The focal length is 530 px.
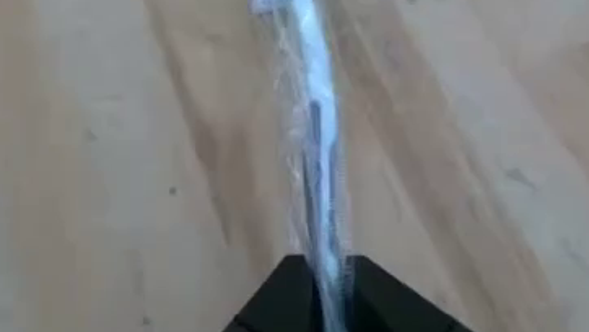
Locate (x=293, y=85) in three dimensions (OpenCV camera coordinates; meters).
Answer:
(0.000, -0.022, 0.145)

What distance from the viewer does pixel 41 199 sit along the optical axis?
0.128 meters

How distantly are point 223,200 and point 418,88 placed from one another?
0.064 m

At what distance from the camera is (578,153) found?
0.142 metres

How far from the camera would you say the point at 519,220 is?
13.2 cm

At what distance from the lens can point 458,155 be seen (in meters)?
0.140

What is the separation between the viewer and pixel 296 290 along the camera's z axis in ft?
0.287

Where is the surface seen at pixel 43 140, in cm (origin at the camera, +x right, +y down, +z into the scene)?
(-6.6, -0.7, 13.6)

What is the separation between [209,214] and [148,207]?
0.015 m

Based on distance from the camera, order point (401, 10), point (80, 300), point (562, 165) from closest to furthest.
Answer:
point (80, 300), point (562, 165), point (401, 10)

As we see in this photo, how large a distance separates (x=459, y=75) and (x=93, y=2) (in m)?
0.111

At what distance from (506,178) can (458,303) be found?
37 mm

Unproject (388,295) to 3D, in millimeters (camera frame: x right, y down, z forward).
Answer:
(15, 21, 85)

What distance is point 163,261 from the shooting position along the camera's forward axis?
4.70 inches

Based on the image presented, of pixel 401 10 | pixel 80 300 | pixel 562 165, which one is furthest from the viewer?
pixel 401 10

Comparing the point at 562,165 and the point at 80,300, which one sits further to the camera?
the point at 562,165

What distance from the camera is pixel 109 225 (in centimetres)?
12.4

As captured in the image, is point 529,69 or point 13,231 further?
point 529,69

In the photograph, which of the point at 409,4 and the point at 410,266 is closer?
the point at 410,266

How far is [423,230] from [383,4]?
7.5 cm

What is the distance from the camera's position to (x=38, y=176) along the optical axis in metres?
0.131

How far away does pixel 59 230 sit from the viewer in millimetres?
124

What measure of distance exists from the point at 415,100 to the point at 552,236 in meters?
0.050
